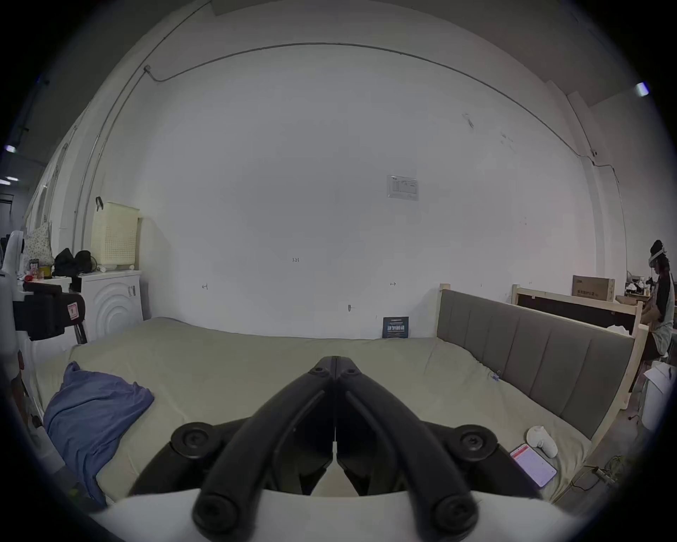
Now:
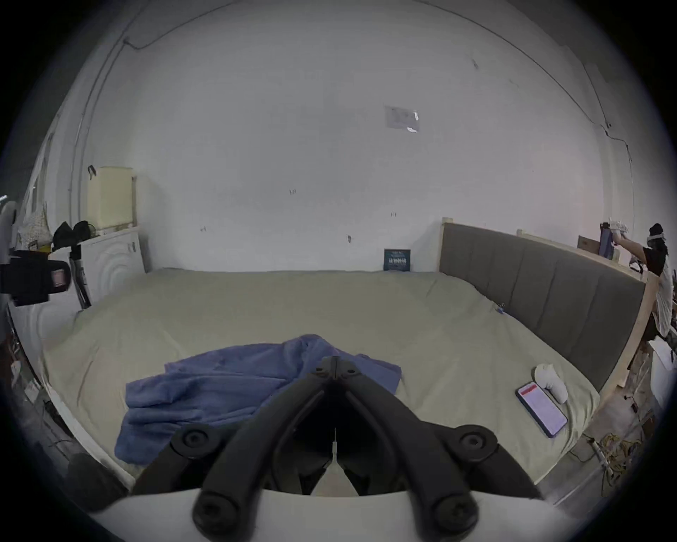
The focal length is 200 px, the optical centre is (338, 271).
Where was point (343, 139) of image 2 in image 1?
[346, 209]
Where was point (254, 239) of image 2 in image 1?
[255, 303]
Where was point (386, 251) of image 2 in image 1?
[385, 319]
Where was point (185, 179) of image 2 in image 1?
[190, 232]
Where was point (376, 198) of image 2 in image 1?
[376, 267]
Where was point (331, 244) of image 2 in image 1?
[331, 312]
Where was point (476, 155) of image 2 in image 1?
[471, 217]
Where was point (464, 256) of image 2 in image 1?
[461, 323]
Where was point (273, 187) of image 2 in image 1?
[276, 253]
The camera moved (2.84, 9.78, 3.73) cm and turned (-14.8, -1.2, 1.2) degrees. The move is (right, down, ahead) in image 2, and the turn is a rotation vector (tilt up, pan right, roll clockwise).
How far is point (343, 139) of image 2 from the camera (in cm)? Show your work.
Same point in image 1: (346, 209)
Lens distortion: too large to triangulate
Depth ≈ 101.2 cm
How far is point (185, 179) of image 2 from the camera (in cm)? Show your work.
Same point in image 1: (190, 232)
Lens distortion: too large to triangulate
Depth ≈ 101.3 cm
